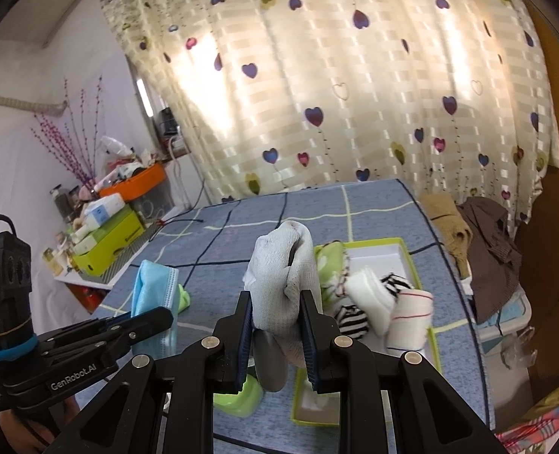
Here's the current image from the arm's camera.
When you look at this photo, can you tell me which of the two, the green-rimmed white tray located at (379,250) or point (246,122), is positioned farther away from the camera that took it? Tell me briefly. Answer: The farther one is point (246,122).
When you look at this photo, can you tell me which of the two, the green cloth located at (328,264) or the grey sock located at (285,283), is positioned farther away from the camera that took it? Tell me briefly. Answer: The farther one is the green cloth.
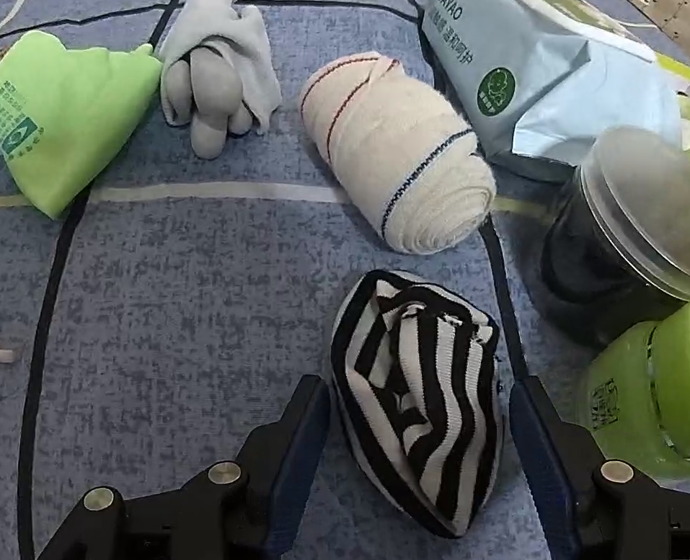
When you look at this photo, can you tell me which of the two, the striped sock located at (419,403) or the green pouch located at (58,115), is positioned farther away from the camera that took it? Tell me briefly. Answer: The farther one is the green pouch.
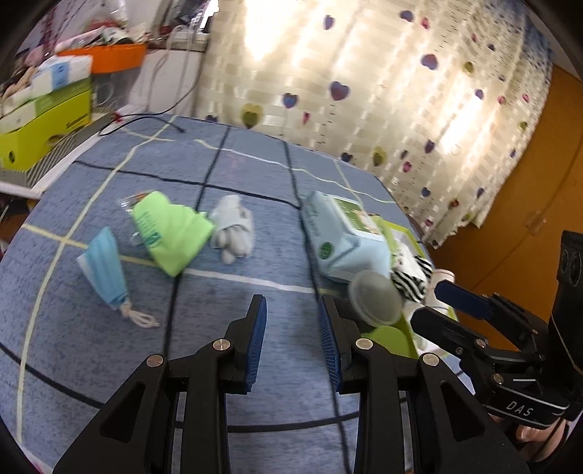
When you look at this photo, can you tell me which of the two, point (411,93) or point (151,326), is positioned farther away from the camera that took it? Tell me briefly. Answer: The farther one is point (411,93).
